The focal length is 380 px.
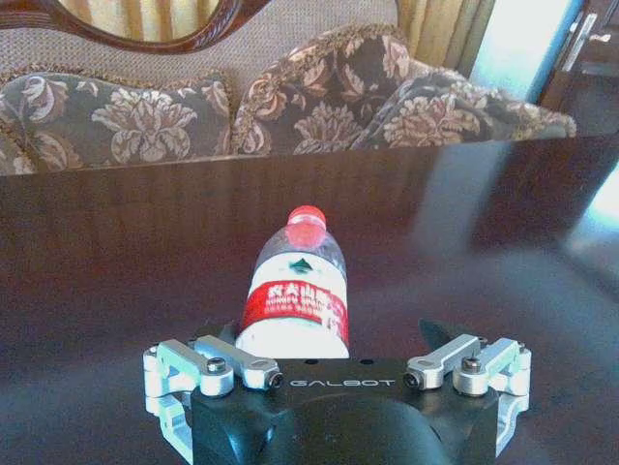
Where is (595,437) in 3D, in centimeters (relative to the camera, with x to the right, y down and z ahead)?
(17.4, 12.3, 23.1)

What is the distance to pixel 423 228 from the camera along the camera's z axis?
39.2 cm

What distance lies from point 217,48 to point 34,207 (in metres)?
1.285

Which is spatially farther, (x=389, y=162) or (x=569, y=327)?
(x=389, y=162)

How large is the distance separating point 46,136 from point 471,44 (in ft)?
7.379

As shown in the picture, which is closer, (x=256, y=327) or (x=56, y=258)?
(x=256, y=327)

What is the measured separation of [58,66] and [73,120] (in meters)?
0.173

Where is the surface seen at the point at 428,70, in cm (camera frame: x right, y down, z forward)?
(48.0, -67.5, 153.5)

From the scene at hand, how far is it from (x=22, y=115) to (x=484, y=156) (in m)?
1.163

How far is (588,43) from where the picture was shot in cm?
171.8

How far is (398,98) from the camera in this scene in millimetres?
1327

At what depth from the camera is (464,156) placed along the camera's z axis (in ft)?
1.856

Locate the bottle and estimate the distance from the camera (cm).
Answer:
(295,282), 21.3 cm

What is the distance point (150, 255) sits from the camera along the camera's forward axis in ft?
0.999

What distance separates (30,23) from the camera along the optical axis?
3.755 feet

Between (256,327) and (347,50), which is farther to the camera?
(347,50)

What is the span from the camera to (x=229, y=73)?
1416 mm

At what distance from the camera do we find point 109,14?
1.633m
